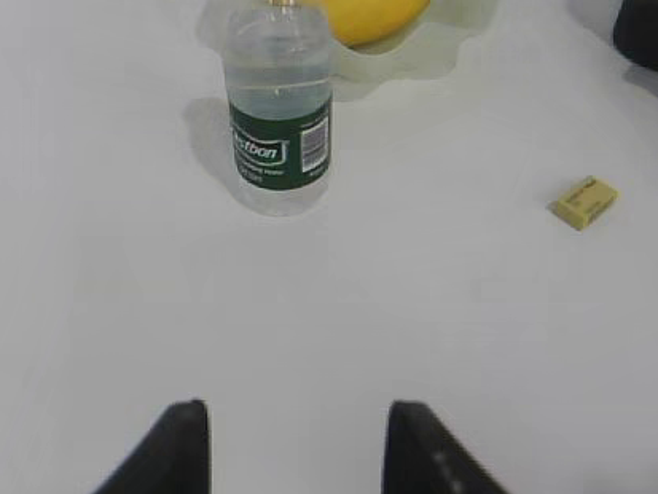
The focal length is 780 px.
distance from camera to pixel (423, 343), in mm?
409
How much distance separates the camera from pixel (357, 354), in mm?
403
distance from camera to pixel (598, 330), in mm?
418
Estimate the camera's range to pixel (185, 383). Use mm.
389
